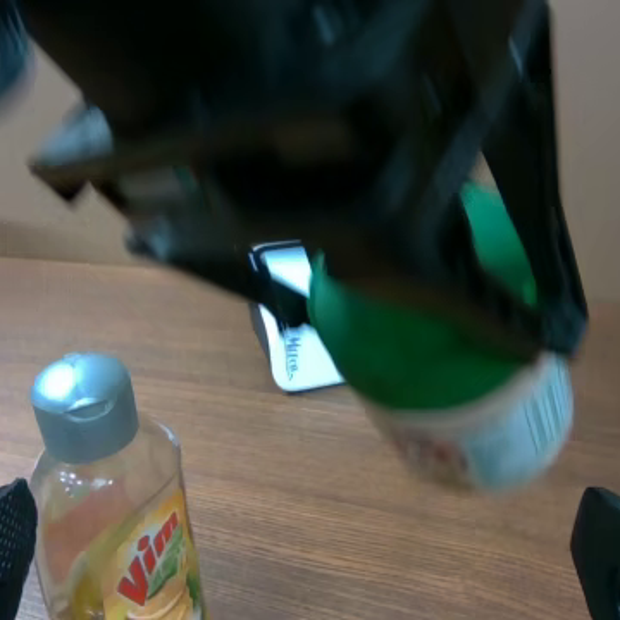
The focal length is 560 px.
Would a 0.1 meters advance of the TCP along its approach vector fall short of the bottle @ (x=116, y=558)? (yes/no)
no
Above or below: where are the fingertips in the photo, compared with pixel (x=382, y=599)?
The fingertips appear above pixel (x=382, y=599) in the photo.
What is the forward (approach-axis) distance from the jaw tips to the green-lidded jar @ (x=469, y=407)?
0.05 meters forward.
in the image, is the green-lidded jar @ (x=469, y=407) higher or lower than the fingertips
The green-lidded jar @ (x=469, y=407) is higher in the image.
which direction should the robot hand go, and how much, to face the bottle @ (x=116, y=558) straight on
0.07 meters left and 0.09 meters down, roughly.
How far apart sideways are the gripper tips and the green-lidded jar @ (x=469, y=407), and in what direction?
Probably 0.04 meters right.
